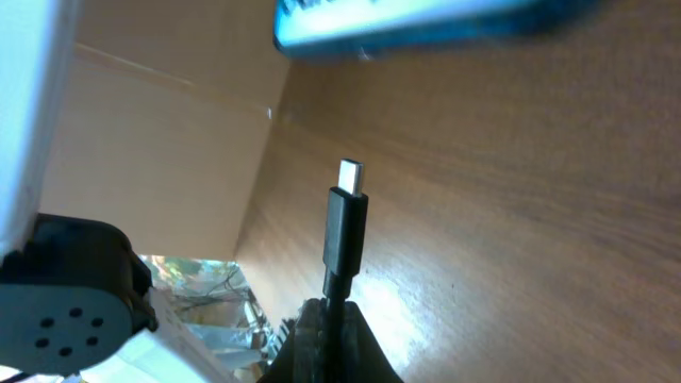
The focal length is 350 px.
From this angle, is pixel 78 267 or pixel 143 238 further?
pixel 143 238

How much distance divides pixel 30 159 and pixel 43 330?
0.313 feet

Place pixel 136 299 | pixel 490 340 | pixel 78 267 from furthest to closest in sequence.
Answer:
pixel 490 340 > pixel 136 299 > pixel 78 267

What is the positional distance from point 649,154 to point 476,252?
15.8 cm

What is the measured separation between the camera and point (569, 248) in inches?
10.99

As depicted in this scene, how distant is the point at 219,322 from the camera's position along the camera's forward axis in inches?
85.30

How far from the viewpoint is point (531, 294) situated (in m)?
0.296

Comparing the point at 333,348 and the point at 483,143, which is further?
the point at 483,143

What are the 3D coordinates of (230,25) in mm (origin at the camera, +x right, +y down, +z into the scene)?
(-228, -353, 733)

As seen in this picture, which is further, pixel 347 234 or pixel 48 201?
pixel 48 201

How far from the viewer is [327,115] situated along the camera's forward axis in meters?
0.640

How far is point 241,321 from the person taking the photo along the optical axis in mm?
2216

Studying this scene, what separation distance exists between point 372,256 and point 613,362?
271mm

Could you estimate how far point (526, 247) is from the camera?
30.7 centimetres

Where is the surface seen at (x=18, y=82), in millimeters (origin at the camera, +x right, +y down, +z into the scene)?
(-154, -52, 165)

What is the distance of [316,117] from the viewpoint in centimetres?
66.9

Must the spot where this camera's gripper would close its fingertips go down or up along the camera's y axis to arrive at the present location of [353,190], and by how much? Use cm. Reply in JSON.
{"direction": "up", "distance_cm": 3.5}

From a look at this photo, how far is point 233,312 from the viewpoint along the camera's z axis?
2.247 meters

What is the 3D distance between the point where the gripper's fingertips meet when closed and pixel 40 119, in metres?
0.193

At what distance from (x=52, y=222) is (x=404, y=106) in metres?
0.398

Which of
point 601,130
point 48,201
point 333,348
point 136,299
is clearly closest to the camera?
point 333,348

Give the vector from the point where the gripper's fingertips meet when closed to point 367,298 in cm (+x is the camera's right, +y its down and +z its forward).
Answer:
(4.1, 10.9, 36.6)

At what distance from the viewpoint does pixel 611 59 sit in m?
0.281

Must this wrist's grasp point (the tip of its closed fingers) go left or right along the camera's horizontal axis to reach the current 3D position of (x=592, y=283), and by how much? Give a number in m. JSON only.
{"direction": "right", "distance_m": 0.195}

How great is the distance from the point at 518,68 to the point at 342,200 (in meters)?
0.342

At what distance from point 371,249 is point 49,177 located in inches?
25.43

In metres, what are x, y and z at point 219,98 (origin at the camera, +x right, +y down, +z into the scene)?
(-0.262, -0.205, 0.767)
